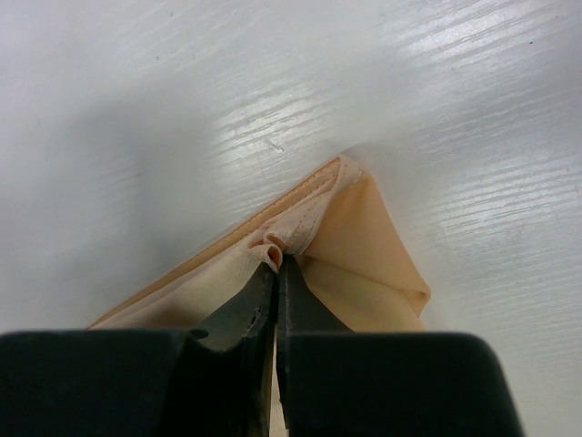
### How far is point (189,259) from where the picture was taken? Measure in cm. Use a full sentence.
Seen from the camera, point (189,259) lies at a depth of 16.3 centimeters.

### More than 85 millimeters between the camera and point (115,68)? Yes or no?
yes

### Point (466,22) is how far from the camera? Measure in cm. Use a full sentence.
In this image, the depth of point (466,22) is roughly 11.4 centimeters.

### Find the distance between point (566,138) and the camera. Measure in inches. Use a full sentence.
From where the picture was taken, point (566,138) is about 4.7 inches away.

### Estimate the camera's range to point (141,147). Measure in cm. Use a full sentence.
The camera is separated from point (141,147) by 15.0 centimeters.

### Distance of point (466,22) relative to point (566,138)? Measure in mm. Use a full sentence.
Taking depth into account, point (566,138) and point (466,22) are 51 millimeters apart.

